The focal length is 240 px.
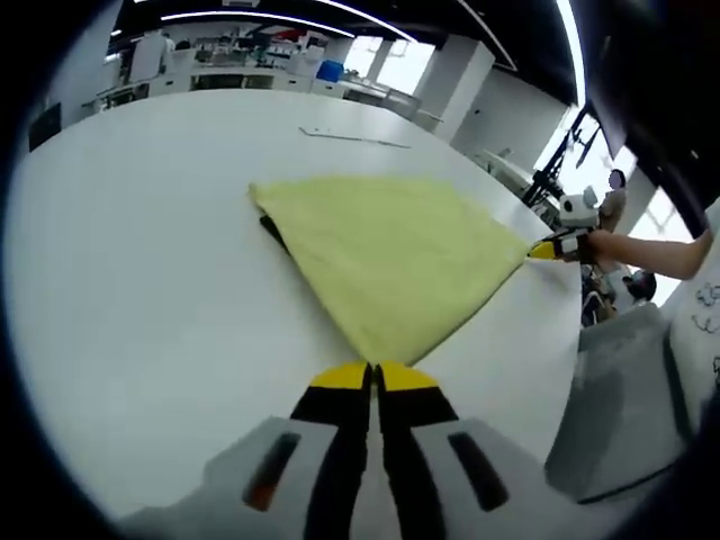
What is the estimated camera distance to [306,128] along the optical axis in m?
0.419

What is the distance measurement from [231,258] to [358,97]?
11.264ft

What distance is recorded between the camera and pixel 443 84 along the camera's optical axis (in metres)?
3.429

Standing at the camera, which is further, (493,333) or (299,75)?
(299,75)

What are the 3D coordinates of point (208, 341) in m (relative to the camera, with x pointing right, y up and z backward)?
(-0.098, -0.047, -0.113)

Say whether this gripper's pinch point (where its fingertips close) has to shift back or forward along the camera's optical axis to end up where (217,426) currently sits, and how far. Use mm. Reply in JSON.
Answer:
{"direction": "back", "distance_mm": 41}

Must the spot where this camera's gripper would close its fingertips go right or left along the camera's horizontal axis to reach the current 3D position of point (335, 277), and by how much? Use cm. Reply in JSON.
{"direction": "left", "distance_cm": 2.4}

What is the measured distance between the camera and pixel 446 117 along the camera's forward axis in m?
3.738

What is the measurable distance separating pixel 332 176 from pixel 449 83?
472.5 cm

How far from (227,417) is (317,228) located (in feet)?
0.556

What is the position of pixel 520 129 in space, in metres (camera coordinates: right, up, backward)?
(3.152, 2.831, -3.679)

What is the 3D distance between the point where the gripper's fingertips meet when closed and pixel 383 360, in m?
0.025

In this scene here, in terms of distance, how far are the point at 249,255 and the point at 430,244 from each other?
0.187 meters

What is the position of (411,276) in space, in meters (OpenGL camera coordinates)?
(0.036, -0.011, -0.213)

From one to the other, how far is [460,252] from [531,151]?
205.57 inches

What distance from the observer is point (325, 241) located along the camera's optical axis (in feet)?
0.671

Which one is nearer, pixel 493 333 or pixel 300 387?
pixel 300 387

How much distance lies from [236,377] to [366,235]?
6.64 inches

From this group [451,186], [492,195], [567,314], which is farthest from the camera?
[492,195]

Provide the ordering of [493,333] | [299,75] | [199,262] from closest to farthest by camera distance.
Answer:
[199,262]
[493,333]
[299,75]

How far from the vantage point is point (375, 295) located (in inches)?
7.10

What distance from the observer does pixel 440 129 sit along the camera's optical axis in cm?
393.1

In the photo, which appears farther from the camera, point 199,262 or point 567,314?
point 567,314

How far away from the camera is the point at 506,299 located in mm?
252

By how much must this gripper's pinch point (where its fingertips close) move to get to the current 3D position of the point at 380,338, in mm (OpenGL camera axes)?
(9, 0, -32)

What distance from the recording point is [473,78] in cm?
320.2

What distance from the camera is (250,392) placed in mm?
105
